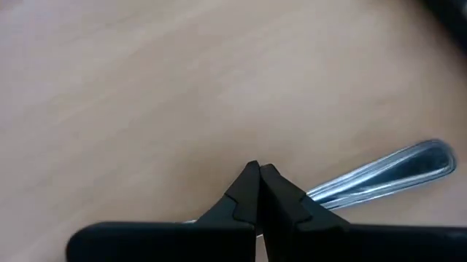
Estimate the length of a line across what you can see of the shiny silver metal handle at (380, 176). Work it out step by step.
Real size ~ 1.7 cm
Edge pixels: (375, 160), (387, 194)
Size in the image = sqrt((387 - 375)**2 + (194 - 160)**2) = 36 px
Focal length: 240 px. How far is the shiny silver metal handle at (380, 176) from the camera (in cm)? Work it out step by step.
Distance from the camera = focal length * real size / size in the image = 240 * 1.7 / 36 = 11.3 cm
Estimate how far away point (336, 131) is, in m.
0.117
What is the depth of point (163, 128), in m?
0.114
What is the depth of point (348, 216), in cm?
11.0
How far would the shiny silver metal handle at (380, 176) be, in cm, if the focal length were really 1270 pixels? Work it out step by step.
Distance from the camera = focal length * real size / size in the image = 1270 * 1.7 / 36 = 60.0 cm
